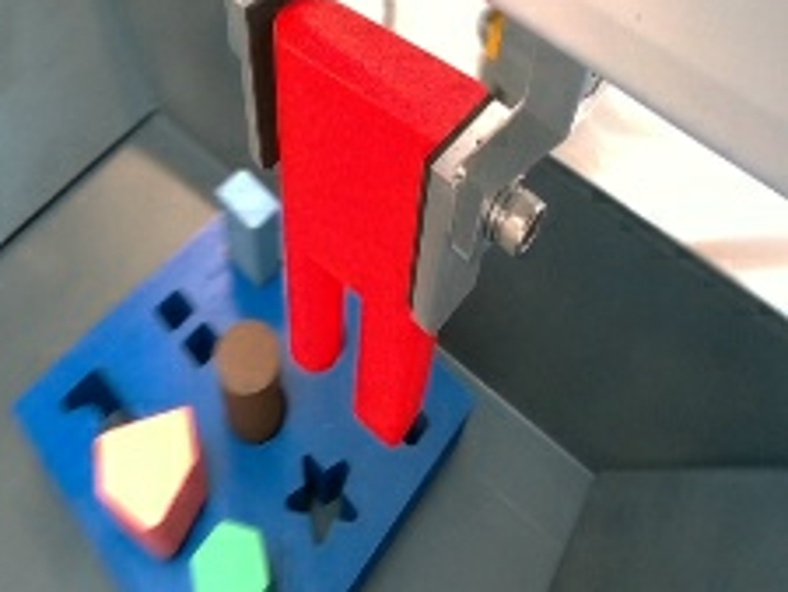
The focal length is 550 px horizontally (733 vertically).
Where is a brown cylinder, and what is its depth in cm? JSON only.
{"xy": [246, 359], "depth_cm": 33.4}
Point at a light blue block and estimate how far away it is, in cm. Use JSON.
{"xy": [253, 215], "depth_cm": 38.3}
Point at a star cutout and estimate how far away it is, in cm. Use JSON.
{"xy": [323, 499], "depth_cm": 38.5}
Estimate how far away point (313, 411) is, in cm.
37.6
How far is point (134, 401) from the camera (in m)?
0.375
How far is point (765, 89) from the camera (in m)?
0.058
